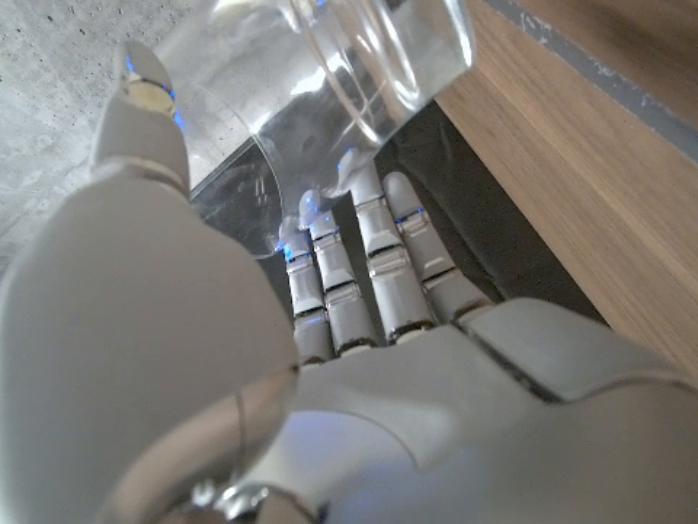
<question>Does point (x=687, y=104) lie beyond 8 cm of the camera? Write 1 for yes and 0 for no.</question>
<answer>1</answer>
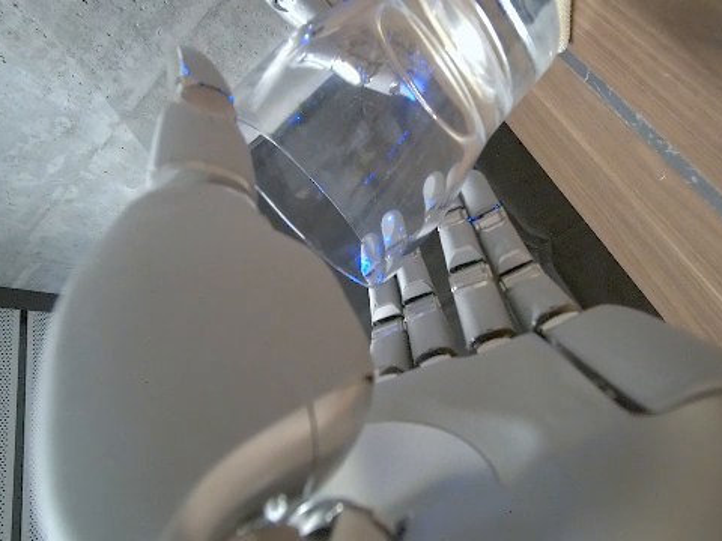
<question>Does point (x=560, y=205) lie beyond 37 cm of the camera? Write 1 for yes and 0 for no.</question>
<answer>1</answer>
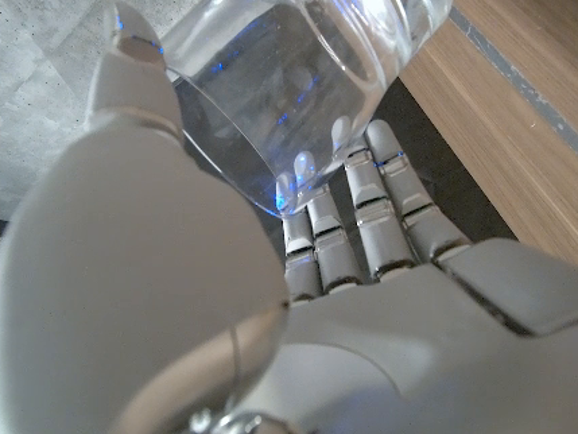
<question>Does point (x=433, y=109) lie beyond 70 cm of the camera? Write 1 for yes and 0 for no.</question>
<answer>0</answer>
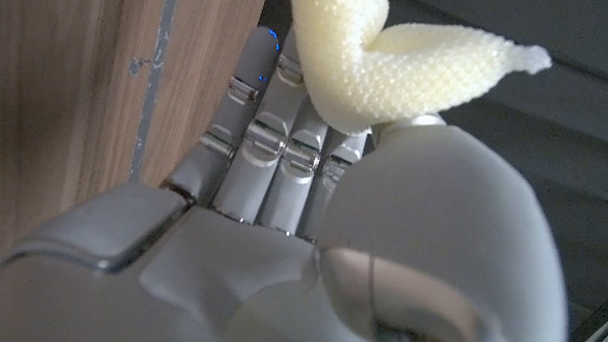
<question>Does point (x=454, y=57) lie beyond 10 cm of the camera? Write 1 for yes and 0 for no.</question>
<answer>0</answer>
